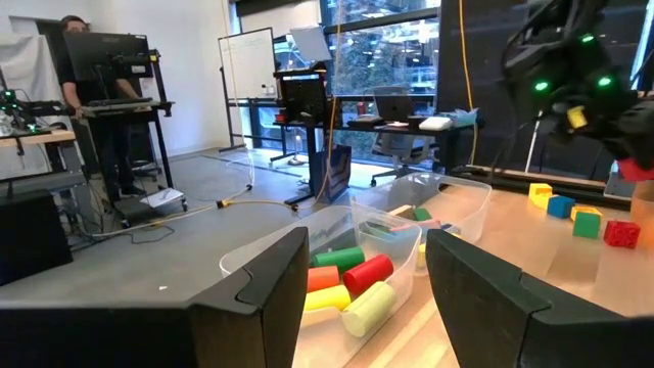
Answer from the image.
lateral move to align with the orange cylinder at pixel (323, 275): 1.8 cm left.
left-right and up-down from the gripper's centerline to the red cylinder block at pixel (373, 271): 4.0 cm right, 16.9 cm down.
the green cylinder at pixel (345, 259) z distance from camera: 41.0 cm.
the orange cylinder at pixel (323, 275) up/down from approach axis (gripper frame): 16.9 cm down.
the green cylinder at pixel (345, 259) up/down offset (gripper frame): 16.8 cm down.
